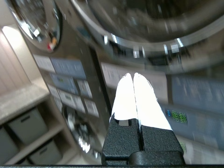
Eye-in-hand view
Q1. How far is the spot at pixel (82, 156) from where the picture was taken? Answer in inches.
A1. About 56.6in.

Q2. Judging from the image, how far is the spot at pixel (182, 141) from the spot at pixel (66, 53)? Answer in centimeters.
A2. Around 61.2cm, point to point.

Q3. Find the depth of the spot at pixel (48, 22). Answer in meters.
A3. It's about 0.722m away.

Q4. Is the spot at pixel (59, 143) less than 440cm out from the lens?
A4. Yes.

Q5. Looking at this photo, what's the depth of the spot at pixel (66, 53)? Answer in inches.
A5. The camera is 28.8in from the spot at pixel (66, 53).

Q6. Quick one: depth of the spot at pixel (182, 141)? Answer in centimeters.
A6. 48.7cm, roughly.

